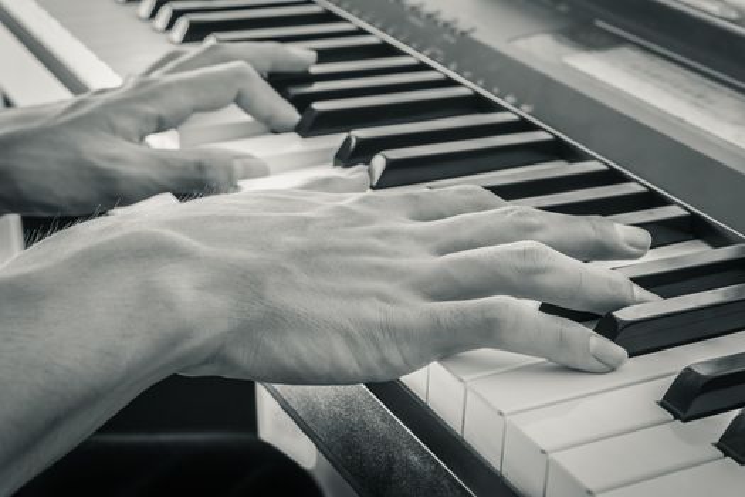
I need to know which is nearer the camera, the spot at pixel [375, 227] or the spot at pixel [283, 152].
Answer: the spot at pixel [375, 227]
How far is the black key @ [423, 134] from where the picture was taken? Round it.
Answer: 69 cm
distance from camera to the spot at pixel [436, 138]? Round it.
Answer: 70 cm
Let me know the depth of the spot at pixel [552, 125]. Round it.
Answer: 69 cm
